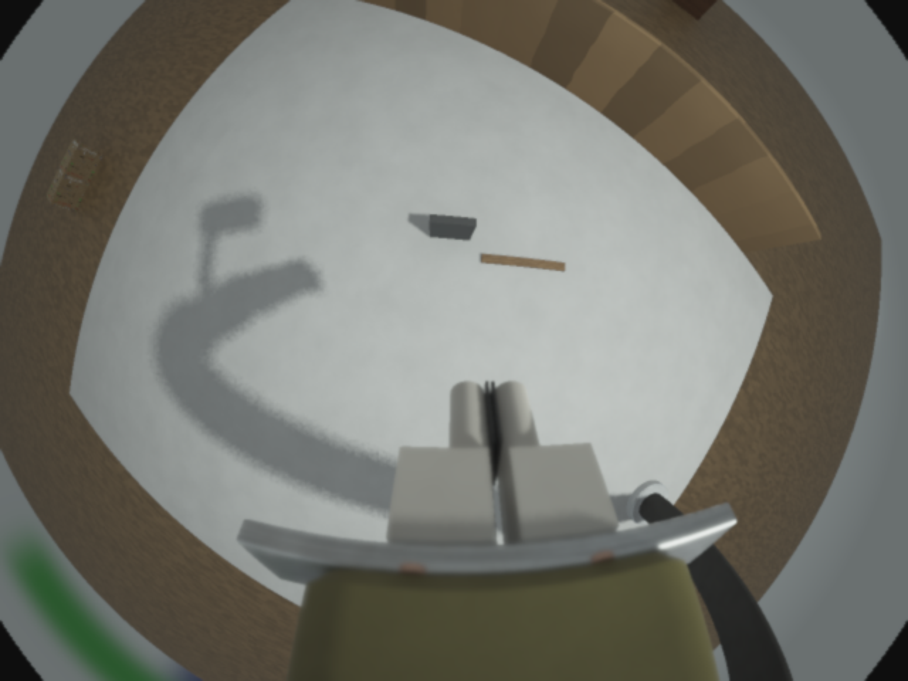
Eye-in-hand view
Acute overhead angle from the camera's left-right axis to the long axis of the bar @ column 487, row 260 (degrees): 3°
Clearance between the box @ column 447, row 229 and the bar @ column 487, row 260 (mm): 26 mm
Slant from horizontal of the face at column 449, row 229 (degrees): 88°
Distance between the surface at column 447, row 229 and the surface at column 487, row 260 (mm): 80 mm
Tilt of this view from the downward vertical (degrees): 5°
